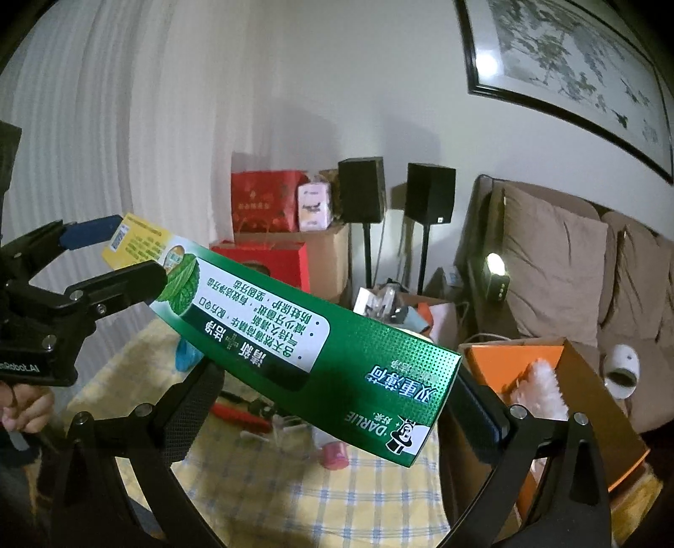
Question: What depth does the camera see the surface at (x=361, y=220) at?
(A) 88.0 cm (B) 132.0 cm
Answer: (A)

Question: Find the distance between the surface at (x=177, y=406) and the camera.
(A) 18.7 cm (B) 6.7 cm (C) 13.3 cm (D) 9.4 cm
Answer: (B)

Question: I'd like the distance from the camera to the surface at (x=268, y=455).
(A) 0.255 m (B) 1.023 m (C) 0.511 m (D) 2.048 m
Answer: (A)

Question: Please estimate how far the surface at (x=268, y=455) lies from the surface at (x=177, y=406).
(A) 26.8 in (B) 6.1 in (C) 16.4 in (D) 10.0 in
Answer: (D)

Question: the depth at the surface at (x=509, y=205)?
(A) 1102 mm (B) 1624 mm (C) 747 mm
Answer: (C)

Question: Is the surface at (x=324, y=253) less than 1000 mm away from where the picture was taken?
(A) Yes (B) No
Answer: (A)

